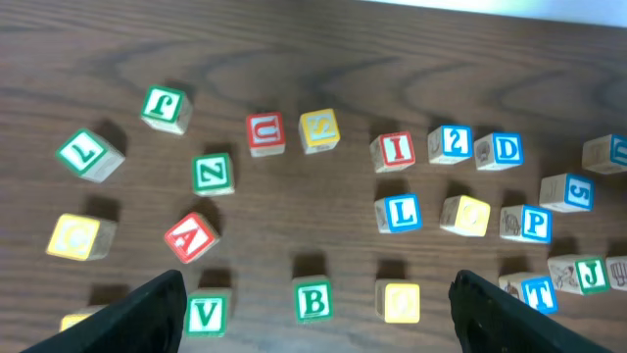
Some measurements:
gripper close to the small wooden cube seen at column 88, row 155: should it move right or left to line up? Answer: left
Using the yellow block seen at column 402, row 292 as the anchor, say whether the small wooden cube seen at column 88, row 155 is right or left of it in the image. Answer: left
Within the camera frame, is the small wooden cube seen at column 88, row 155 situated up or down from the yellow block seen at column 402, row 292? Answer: up
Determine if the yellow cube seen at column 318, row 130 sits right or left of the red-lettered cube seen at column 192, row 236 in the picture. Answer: right
